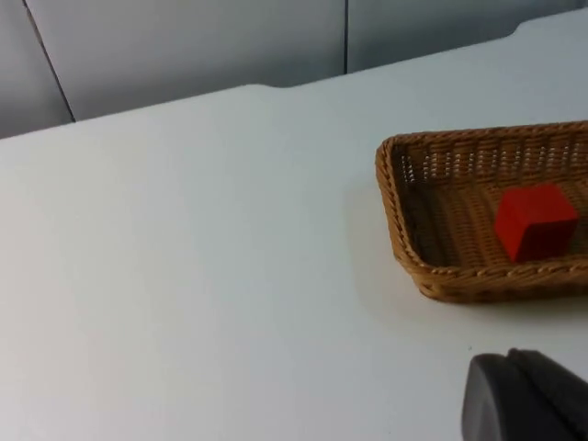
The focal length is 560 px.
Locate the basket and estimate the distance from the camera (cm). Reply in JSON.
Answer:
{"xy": [394, 211], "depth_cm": 51.7}

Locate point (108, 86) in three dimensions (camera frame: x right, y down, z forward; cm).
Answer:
(-26.2, -20.0, 78.9)

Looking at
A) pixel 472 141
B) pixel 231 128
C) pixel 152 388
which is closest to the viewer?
pixel 152 388

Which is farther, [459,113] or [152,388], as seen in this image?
[459,113]

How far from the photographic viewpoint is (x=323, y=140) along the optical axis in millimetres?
690

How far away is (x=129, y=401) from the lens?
0.465 metres

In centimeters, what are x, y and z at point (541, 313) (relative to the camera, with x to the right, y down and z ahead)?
(21.0, 7.2, 49.0)

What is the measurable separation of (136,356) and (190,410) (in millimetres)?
76

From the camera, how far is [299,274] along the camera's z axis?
54.7 centimetres

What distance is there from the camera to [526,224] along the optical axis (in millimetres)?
490

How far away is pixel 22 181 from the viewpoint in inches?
26.63

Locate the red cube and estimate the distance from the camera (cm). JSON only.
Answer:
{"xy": [537, 223], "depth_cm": 49.0}

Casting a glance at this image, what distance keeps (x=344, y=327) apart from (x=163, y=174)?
0.987 feet

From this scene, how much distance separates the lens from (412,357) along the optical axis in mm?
474

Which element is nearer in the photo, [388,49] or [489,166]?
[489,166]

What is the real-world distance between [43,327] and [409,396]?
333mm

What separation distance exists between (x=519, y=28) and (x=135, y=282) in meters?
0.659

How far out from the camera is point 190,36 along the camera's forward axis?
2.516 ft

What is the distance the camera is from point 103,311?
1.742 ft
